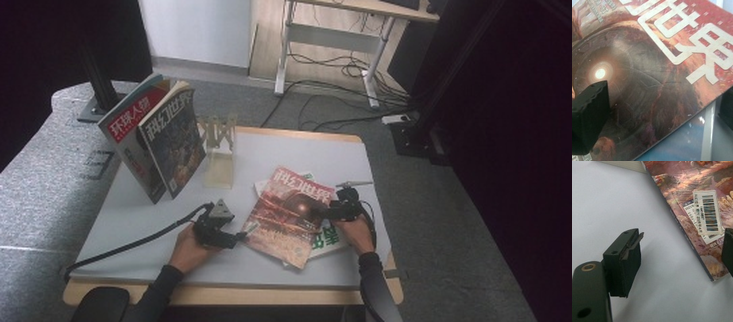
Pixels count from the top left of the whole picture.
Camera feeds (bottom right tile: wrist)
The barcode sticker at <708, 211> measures 17 mm across.
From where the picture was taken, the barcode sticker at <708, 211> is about 108 mm away.
